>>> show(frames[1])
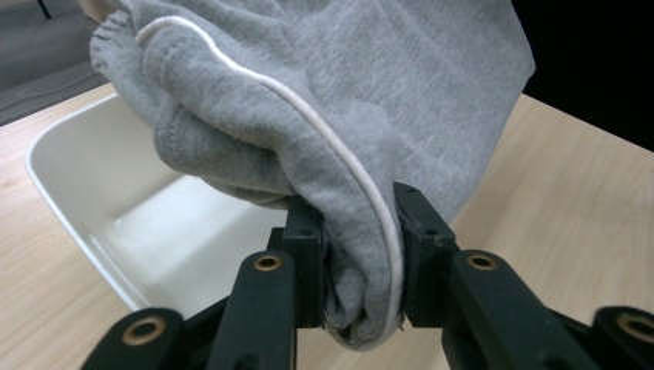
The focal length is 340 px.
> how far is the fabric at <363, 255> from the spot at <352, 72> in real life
Around 80 mm
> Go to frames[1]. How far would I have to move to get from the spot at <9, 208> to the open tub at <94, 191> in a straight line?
Around 95 mm
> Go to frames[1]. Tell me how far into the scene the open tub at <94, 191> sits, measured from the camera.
Around 257 mm
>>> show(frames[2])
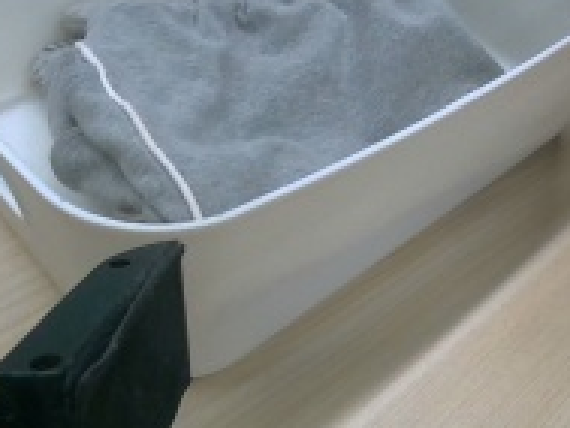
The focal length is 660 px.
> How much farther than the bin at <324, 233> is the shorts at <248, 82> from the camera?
Around 88 mm
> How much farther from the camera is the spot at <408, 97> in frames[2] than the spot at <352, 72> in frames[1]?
177 mm
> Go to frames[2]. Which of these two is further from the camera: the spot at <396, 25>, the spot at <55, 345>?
The spot at <396, 25>
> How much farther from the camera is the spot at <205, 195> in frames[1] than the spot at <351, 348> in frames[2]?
59 mm
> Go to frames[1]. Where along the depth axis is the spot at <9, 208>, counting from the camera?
Around 283 mm
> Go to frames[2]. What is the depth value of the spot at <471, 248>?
Around 282 mm
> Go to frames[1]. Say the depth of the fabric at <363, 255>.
Around 82 mm
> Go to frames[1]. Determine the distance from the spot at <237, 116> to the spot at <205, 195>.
Around 241 mm
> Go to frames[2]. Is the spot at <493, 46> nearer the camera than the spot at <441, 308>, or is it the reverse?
The spot at <441, 308>
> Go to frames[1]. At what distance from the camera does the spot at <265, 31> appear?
Around 116 mm
